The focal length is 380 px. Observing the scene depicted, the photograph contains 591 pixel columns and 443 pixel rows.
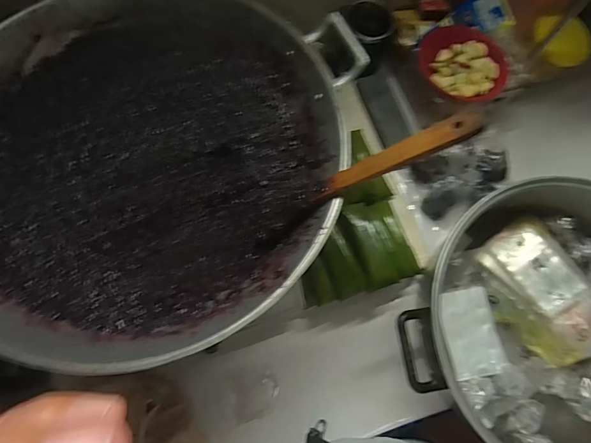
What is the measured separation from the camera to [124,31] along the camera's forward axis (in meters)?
0.481

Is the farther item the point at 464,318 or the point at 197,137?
the point at 464,318

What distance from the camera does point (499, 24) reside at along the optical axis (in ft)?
2.036

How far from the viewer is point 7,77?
0.447 meters

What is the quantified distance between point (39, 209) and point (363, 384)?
19.22 inches

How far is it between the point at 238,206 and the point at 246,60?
188 mm

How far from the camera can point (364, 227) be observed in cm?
54.4

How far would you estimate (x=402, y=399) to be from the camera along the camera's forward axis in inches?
22.20

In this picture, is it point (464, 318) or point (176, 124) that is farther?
point (464, 318)

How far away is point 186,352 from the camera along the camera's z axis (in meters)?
0.317

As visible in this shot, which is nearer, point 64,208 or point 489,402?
point 64,208

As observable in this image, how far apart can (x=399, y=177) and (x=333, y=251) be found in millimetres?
208

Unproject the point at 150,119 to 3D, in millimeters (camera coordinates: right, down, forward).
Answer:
(-171, -121, 451)

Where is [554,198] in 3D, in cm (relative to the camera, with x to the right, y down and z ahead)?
(46.8, -4.1, 68.8)

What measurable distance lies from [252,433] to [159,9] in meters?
0.581

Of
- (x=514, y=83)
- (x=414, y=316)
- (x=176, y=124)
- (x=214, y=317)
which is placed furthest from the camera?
(x=514, y=83)

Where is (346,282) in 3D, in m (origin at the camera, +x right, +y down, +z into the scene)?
(0.072, 0.086, 0.535)

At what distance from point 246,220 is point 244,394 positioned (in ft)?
0.939

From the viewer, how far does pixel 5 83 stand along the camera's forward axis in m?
0.447

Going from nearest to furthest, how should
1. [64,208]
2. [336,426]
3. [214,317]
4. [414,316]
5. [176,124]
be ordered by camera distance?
[214,317]
[64,208]
[176,124]
[414,316]
[336,426]

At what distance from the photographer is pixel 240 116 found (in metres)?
0.453

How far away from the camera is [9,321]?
0.346 meters
